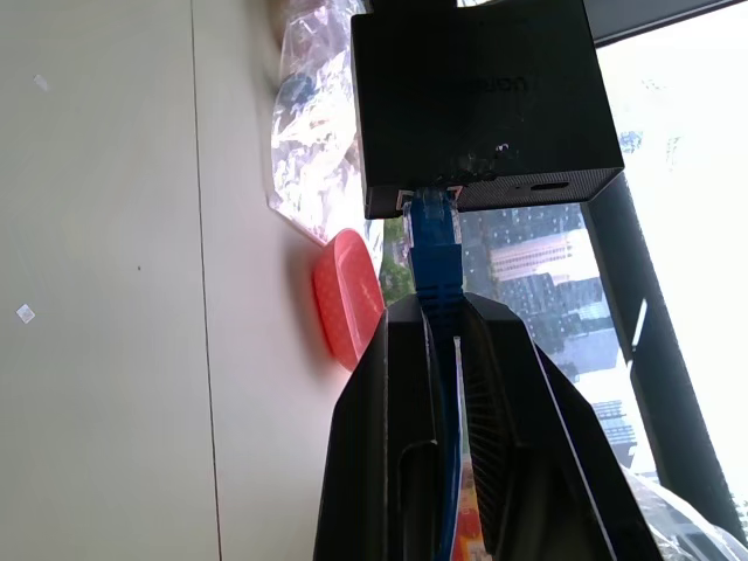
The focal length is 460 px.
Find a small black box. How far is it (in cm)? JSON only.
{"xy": [482, 99], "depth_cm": 10.0}
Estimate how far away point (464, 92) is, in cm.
10.1
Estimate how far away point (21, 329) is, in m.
0.17
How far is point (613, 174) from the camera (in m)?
0.10
